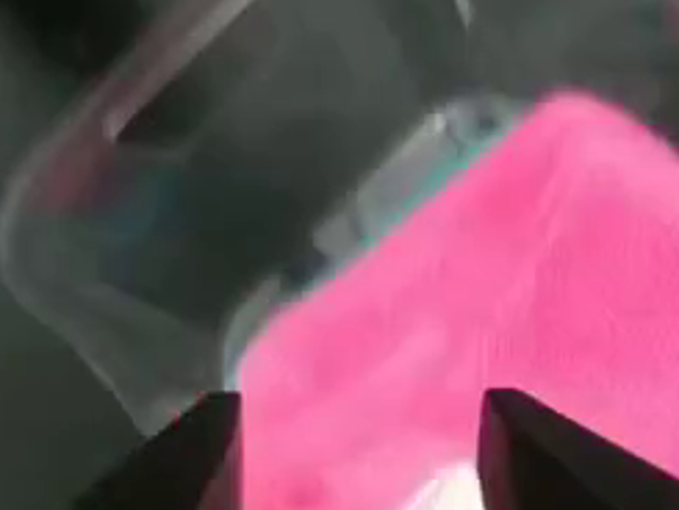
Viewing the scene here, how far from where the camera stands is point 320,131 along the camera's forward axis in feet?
1.16

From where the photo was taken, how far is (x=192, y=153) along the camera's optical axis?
370 mm

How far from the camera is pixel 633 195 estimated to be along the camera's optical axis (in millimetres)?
232

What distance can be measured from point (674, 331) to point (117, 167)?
9.71 inches

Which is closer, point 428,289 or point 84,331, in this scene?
point 428,289

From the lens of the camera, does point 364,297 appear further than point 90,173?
No

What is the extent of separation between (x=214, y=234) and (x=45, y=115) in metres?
0.12

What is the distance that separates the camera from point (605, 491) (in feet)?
0.25

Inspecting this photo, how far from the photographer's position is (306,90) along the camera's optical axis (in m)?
0.36

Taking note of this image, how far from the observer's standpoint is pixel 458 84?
34.0cm

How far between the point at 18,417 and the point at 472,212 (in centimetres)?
20.0

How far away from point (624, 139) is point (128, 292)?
195mm

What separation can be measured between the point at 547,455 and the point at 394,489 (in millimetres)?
132

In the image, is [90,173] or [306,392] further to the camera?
[90,173]

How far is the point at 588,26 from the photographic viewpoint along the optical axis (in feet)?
1.09

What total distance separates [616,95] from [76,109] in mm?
234

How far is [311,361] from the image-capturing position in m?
0.24

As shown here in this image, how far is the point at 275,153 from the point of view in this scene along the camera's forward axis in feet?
1.17

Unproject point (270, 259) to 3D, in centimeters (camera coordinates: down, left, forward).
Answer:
(0.2, 2.6, 33.3)

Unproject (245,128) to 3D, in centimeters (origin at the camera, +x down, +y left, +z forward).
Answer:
(-5.1, 3.9, 36.6)

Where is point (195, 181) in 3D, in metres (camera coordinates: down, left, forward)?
(-0.030, 0.059, 0.363)
